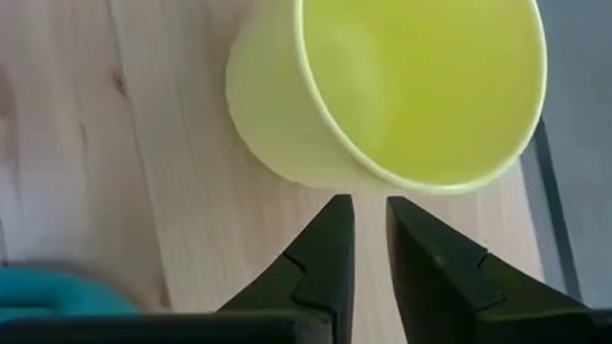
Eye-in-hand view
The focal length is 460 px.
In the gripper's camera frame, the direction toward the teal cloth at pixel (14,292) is down.
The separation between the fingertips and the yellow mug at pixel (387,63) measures 91 millimeters.
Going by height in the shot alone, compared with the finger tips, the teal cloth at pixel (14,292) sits lower.
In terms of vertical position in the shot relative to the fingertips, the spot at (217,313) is further down.
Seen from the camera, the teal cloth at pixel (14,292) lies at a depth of 247 millimeters.
